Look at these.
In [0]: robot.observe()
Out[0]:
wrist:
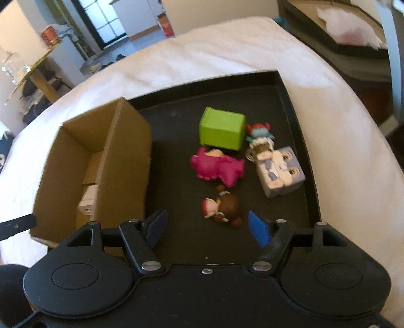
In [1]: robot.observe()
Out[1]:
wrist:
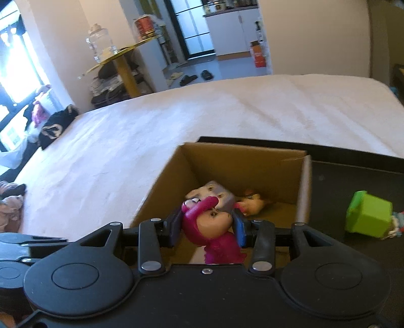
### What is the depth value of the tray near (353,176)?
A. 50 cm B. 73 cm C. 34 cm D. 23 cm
D

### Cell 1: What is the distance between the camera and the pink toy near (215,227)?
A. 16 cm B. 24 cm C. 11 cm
C

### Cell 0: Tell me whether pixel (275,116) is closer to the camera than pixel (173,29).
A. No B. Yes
B

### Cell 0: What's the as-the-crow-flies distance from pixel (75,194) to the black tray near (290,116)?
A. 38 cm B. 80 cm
A

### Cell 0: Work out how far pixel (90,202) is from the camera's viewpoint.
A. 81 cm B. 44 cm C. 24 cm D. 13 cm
C

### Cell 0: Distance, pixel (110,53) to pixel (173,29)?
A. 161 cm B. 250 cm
A

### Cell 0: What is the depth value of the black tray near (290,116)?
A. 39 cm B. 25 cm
B

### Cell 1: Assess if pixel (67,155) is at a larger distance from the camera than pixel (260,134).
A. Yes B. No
A

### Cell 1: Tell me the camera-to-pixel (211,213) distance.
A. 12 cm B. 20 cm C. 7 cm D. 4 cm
A

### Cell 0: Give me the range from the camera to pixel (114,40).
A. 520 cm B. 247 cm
B

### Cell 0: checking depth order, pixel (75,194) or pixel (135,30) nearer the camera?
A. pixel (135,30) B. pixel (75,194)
B

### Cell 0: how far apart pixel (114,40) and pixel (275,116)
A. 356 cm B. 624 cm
A

